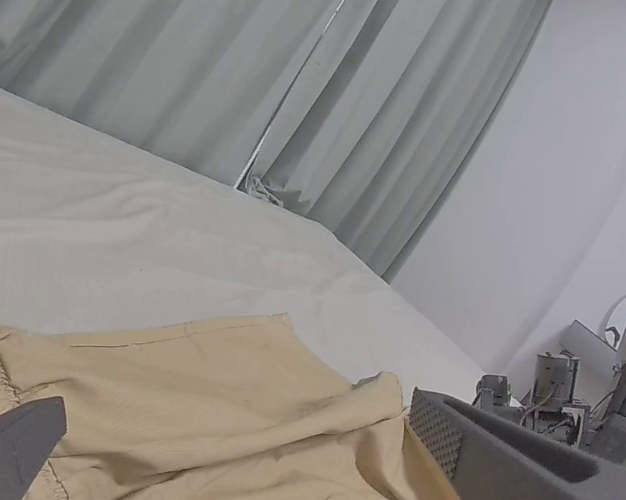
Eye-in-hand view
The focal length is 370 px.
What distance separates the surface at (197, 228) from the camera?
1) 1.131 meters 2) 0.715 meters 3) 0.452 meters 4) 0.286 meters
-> 2) 0.715 meters
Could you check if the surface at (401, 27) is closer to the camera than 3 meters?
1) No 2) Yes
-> 2) Yes
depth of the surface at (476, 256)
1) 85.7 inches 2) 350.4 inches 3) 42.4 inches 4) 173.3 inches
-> 1) 85.7 inches
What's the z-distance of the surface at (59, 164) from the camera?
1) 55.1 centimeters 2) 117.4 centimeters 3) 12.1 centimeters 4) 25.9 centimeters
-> 1) 55.1 centimeters
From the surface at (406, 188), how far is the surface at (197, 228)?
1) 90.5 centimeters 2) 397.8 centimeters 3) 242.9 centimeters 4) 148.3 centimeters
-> 4) 148.3 centimeters
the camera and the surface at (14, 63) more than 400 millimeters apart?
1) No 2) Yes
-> 2) Yes
